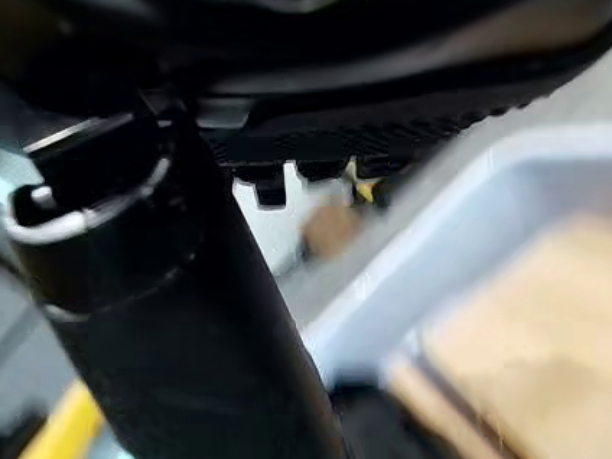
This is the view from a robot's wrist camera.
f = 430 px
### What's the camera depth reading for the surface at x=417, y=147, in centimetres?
8.3 cm

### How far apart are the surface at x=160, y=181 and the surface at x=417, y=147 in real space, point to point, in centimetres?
4.9 cm

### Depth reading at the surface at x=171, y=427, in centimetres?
6.4 cm

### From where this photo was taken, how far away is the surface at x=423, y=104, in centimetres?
6.5 cm

